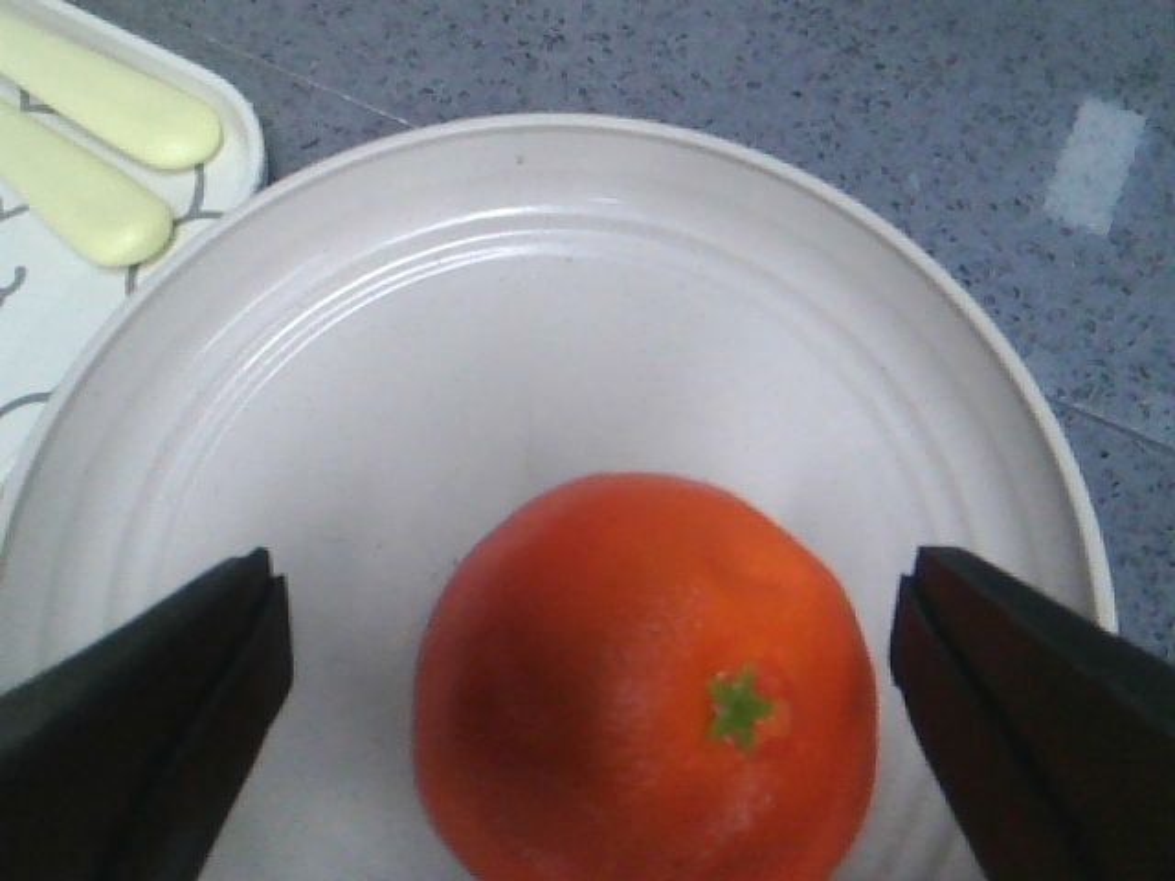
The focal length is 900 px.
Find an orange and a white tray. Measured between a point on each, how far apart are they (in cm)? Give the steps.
Orange: pixel (647, 707), depth ≈ 11.1 cm
White tray: pixel (59, 298), depth ≈ 20.7 cm
Gap across the image ≈ 14.2 cm
Depth gap = 20.7 − 11.1 = 9.6 cm
Total distance = √(gap across the image² + depth gap²) = √(14.2² + 9.6²) = 17.1 cm
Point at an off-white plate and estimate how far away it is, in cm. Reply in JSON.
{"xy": [467, 316], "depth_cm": 20.0}
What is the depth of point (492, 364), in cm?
19.7
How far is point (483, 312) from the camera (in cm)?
20.0
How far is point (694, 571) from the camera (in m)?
0.120
